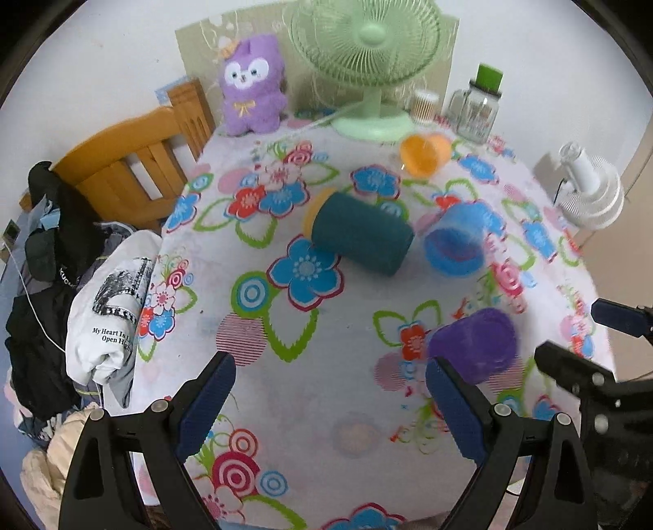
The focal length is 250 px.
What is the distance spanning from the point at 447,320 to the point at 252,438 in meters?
0.23

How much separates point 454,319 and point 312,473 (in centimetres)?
21.6

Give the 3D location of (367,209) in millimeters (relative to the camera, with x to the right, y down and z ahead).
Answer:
(40, -78, 252)

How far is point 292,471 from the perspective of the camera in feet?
0.60

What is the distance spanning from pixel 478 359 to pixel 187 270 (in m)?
0.33

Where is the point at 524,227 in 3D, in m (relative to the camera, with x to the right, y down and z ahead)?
(0.320, -0.093, 0.310)

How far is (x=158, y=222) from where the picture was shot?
0.70 metres

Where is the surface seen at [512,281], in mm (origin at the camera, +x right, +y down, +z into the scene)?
(242, -3, 266)

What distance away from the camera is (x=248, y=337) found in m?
0.25

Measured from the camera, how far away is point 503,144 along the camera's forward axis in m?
0.43

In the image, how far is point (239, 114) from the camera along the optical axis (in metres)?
0.39

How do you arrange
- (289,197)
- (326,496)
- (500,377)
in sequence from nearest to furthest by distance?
(326,496) < (500,377) < (289,197)

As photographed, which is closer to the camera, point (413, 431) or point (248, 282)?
point (413, 431)

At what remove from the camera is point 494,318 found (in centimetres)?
16.6

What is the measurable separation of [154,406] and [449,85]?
28.43 inches

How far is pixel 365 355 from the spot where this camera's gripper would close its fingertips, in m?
0.12

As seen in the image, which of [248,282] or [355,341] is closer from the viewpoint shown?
[355,341]

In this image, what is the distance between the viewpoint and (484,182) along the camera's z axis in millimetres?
357

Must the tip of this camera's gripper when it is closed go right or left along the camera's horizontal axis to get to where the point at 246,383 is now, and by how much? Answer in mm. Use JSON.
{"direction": "left", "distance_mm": 81}

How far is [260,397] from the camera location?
219 millimetres

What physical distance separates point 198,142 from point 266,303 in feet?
1.58

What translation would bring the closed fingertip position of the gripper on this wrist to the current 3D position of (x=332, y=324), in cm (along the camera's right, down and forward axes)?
(0.4, 0.6, 12.1)

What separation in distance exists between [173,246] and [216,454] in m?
0.28

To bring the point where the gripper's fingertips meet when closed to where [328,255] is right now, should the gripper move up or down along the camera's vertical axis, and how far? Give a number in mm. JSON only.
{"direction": "up", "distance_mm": 69}

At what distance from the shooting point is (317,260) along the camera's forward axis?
289 mm

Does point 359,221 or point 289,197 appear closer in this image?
point 359,221

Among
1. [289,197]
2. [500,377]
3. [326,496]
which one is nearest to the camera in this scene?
[326,496]
